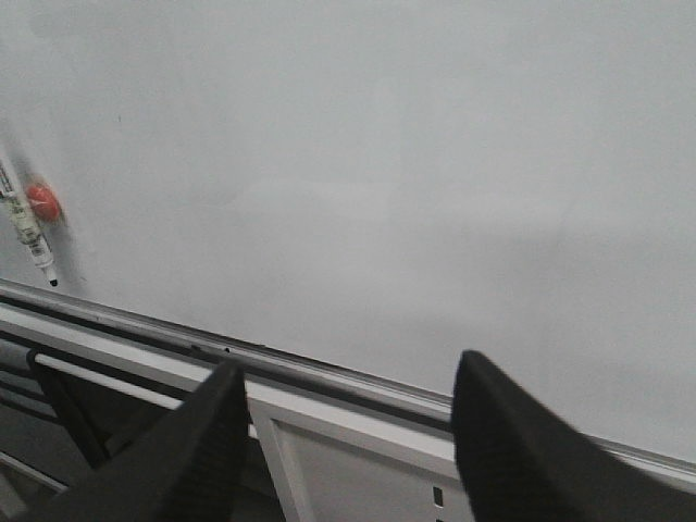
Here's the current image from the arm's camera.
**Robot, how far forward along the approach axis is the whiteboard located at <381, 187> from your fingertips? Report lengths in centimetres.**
14.8 cm or so.

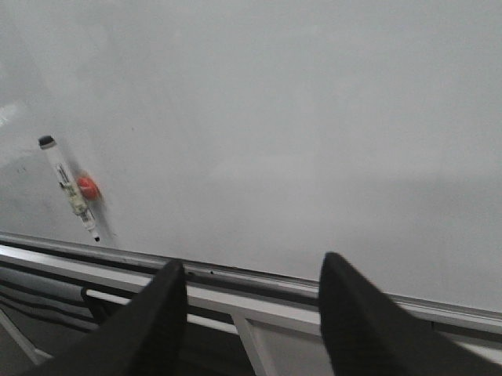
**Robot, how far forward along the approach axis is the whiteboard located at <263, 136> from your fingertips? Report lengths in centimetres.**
17.9 cm or so.

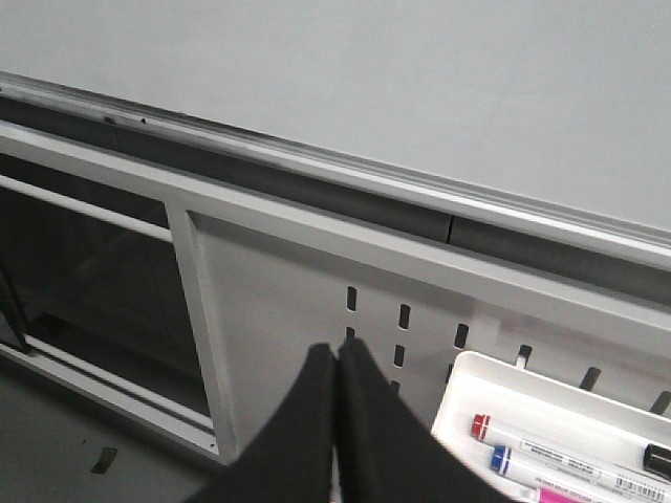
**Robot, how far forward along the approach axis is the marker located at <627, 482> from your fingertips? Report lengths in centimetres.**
12.7 cm or so.

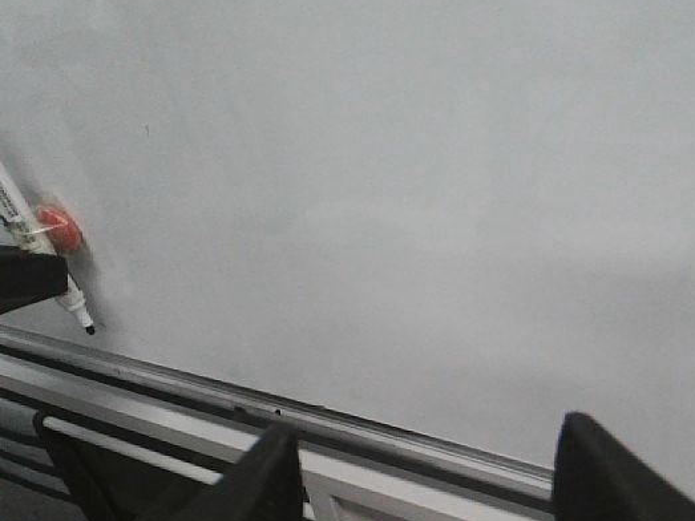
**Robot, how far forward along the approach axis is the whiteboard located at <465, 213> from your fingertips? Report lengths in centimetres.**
14.7 cm or so.

